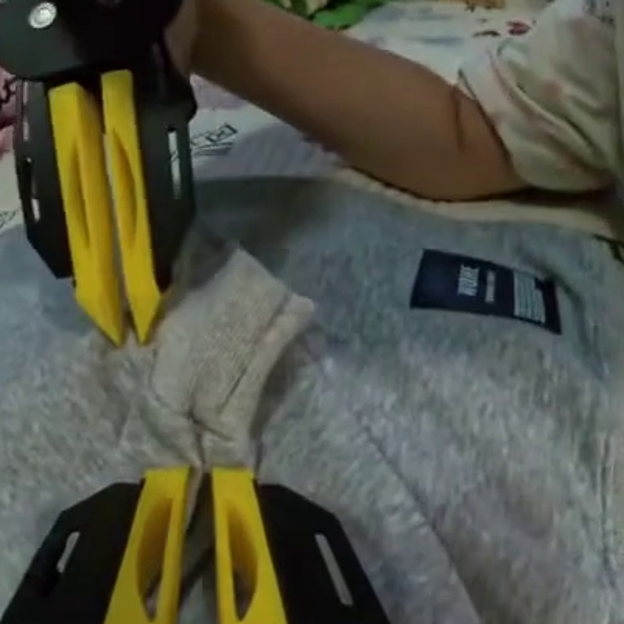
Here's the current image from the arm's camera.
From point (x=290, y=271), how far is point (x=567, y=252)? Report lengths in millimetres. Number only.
221
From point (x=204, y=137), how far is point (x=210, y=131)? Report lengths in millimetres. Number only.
19
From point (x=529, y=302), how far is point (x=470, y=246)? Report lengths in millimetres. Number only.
69
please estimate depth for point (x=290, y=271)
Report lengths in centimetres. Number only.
32.7
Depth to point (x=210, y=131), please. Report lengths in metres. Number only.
0.582
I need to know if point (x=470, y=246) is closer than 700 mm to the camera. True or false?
true
